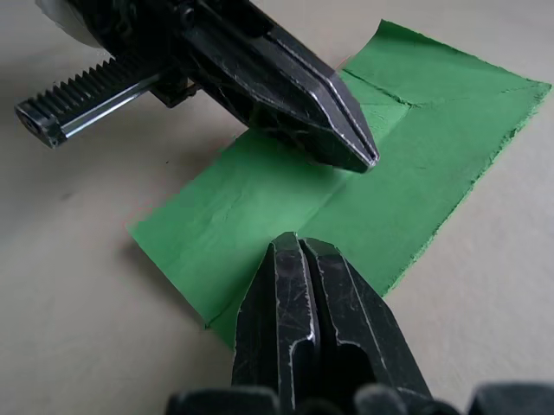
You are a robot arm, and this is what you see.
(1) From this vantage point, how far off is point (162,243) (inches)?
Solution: 4.2 in.
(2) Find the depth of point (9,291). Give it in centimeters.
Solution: 11.4 cm.
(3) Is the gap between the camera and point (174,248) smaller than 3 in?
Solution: No.
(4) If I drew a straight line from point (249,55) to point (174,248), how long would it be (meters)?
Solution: 0.063 m.
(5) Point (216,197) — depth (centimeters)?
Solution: 11.4 cm.
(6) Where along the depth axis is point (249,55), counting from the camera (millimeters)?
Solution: 100 mm.
